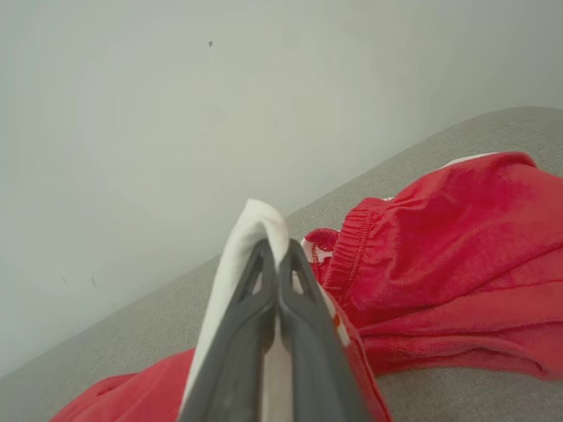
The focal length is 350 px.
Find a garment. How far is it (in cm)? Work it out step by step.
Location: (475, 282)
Endpoints: (439, 169), (524, 372)
Apparent size = √((524 - 439)² + (372 - 169)²) = 220 px
True size ≈ 11.2 cm
Distance from the camera = focal length × true size / apparent size = 350 × 11.2 / 220 = 17.8 cm
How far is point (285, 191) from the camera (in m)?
0.510
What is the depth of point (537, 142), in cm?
28.6
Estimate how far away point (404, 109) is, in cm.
46.3
